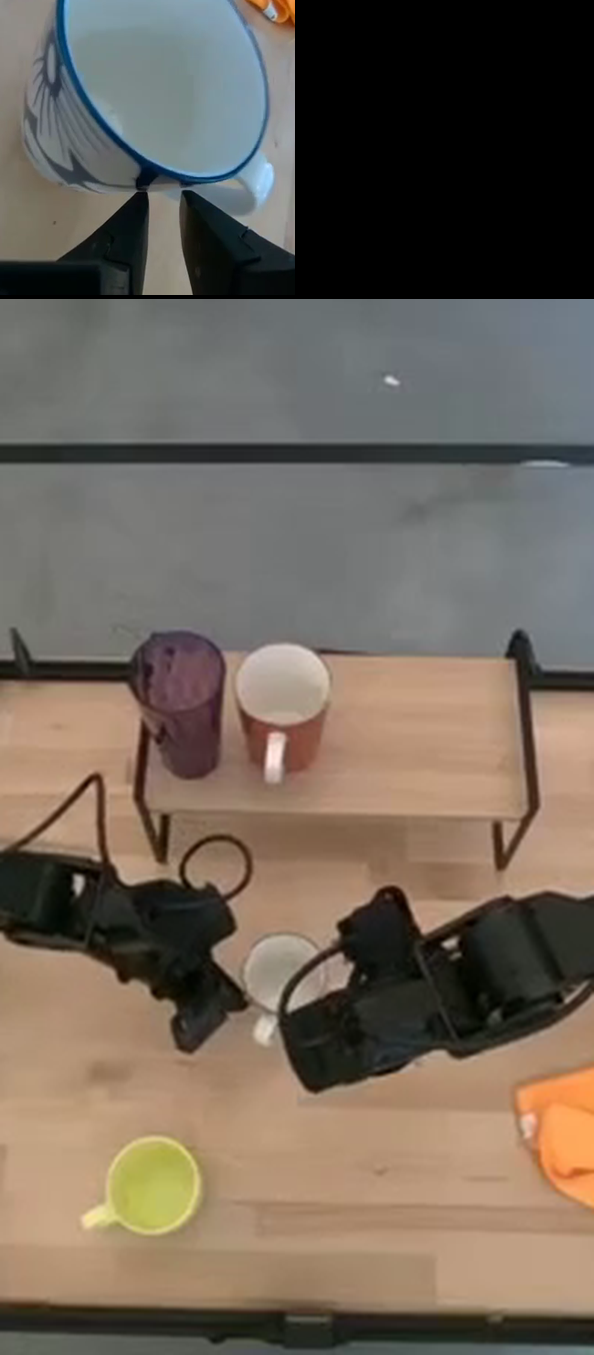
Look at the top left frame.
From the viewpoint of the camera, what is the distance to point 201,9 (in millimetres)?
123

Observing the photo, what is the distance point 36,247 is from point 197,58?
126 millimetres

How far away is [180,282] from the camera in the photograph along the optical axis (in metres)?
0.201

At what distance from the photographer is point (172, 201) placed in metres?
0.214

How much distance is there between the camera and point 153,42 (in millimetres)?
120

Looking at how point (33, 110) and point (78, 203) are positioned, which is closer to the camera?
point (33, 110)

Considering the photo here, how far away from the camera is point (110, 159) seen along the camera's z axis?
8.7 cm

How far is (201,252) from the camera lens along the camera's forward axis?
79 millimetres

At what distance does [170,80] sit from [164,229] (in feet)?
0.384

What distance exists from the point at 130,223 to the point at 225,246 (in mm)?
25

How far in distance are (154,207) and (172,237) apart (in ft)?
0.082

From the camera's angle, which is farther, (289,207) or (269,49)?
(269,49)

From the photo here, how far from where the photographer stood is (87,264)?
3.5 centimetres

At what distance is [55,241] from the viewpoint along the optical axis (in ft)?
0.534

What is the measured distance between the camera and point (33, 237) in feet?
0.517

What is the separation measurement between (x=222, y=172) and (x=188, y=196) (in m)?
0.013

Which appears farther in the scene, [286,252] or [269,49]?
[269,49]

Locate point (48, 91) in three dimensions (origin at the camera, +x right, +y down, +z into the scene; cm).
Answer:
(-3.0, -1.7, 9.0)

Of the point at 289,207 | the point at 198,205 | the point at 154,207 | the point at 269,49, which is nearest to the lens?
the point at 198,205

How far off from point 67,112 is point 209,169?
0.050m

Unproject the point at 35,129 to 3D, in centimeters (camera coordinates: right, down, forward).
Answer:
(-4.0, -0.7, 10.5)

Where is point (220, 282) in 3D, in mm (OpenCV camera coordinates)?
(16, 30, 66)

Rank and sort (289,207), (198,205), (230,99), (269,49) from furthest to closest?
(269,49) > (289,207) > (230,99) > (198,205)
